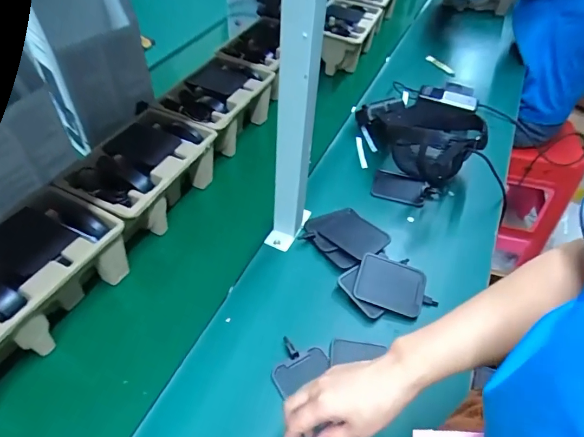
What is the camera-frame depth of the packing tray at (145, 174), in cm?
67.9
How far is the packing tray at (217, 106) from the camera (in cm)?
82.8
